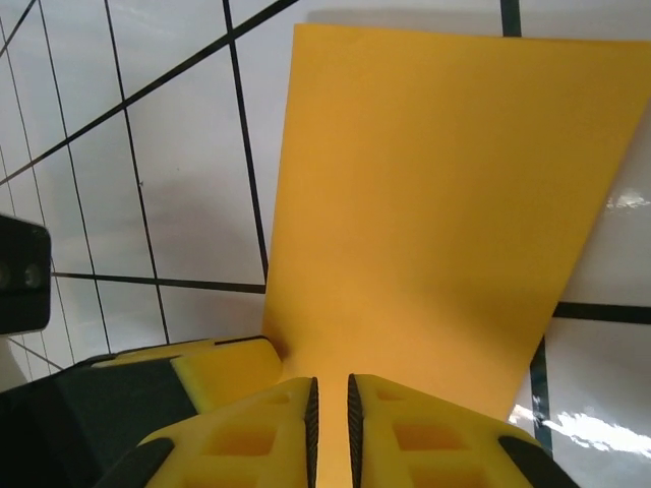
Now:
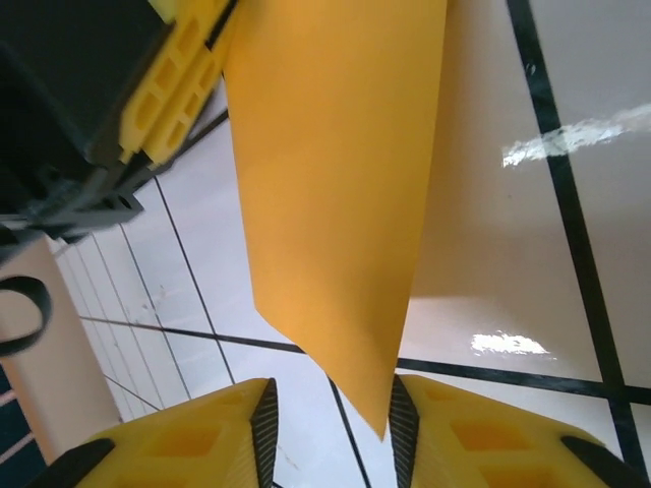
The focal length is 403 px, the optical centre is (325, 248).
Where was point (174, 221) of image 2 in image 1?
[168, 330]
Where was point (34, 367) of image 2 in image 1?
out of view
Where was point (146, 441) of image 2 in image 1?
on the gripper
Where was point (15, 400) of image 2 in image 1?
out of view
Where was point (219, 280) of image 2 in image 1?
hidden
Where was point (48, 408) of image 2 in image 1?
out of view
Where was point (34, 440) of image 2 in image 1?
out of view
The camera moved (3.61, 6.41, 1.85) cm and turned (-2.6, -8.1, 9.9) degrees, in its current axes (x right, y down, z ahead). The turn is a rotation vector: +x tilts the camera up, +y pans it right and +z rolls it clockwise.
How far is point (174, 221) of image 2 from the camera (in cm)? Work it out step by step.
Match in image 1: (168, 330)
Lens distortion: small
With the camera's turn undone = (168, 330) rotated by (2.6, 8.1, -9.9) degrees = (245, 328)
Shift in y = 328 − 221 = 107 px
Pixels from centre = 328 − 248 = 80 px
Depth = (focal length × move down − pixels from centre × move ahead) / shift = (403 × 6.41 − 80 × 1.85) / 107 = (2583.23 − 148) / 107 = 2435.23 / 107 = 22.8 cm
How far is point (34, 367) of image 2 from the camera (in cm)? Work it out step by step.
Match in image 1: out of view, so can't triangulate
Estimated depth ≈ 61.1 cm
